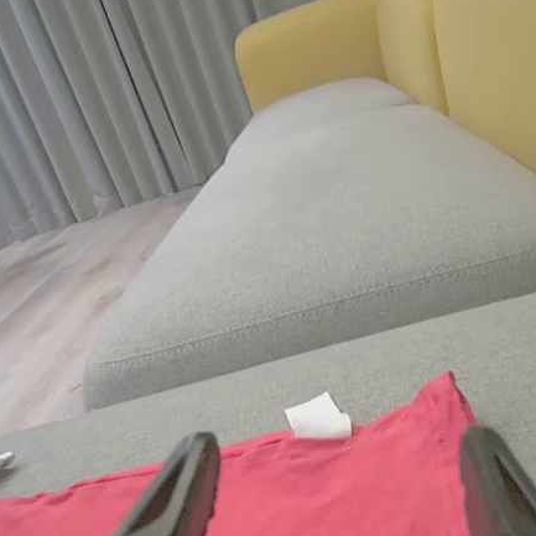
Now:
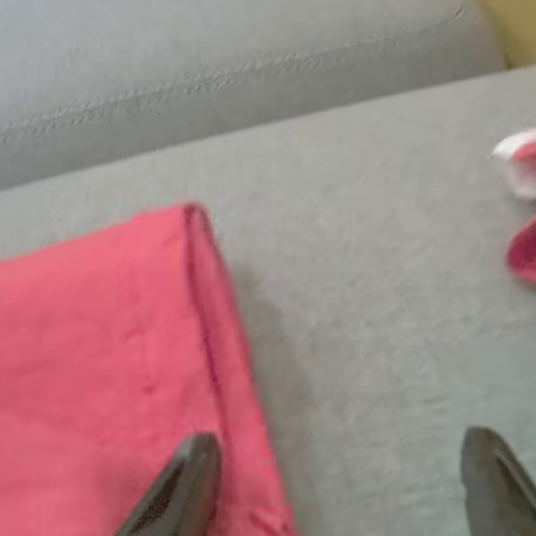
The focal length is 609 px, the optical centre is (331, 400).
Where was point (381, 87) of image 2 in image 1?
[521, 285]
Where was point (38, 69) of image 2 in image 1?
[275, 284]
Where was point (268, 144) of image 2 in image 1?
[449, 328]
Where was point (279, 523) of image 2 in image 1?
hidden
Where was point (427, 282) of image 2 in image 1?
out of view
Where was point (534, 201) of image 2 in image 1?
out of view
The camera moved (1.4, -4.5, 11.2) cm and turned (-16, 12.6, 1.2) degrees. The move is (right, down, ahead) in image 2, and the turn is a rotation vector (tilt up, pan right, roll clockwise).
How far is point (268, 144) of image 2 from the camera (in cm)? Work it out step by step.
Match in image 1: (449, 328)
Lens distortion: small
Corrected for the turn = (449, 328) rotated by (16, -12.6, -1.2) degrees = (313, 146)
Disparity in x = 313 - 268 = 45 px
Pixels from centre = 313 - 331 = -18 px
Depth = (focal length * move right - pixels from centre * move ahead) / disparity = (609 * 1.4 - (-18) * 11.2) / 45 = (852.6 - (-201.6)) / 45 = 1054.2 / 45 = 23.4 cm
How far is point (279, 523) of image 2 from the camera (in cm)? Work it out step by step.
Match in image 1: hidden, so can't triangulate
Depth by eye ≈ 10.1 cm
